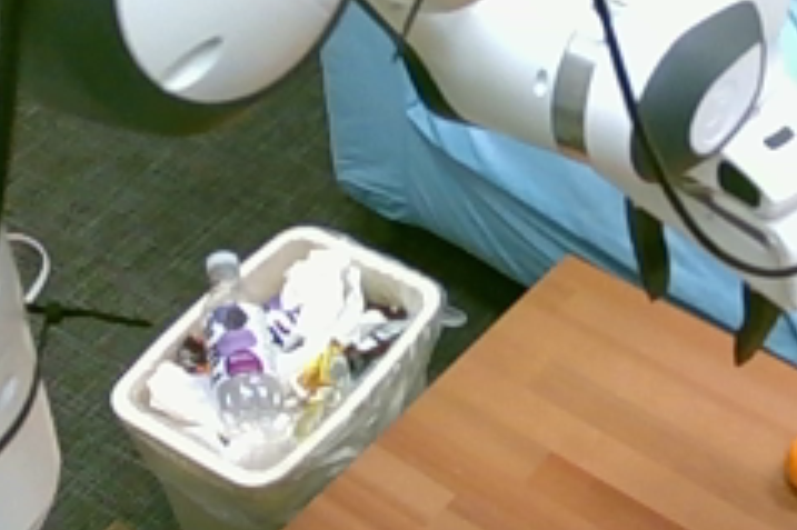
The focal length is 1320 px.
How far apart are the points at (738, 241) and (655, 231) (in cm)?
10.3
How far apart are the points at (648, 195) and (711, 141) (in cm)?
19.0
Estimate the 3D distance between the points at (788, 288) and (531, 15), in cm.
24.1
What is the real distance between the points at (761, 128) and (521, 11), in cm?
16.9
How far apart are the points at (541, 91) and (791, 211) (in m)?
0.178
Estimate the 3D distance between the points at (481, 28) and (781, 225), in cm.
21.0
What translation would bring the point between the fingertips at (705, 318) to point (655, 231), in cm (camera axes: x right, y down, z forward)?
-3.9, -5.9, -2.5
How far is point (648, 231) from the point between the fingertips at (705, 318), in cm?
7.7
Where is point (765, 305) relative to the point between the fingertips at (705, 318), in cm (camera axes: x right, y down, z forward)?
2.4, -0.8, -8.1
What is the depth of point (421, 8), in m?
0.653
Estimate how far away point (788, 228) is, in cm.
75.9
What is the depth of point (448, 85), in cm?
71.6
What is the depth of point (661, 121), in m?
0.654
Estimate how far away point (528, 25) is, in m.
0.678
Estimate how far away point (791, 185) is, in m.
0.745
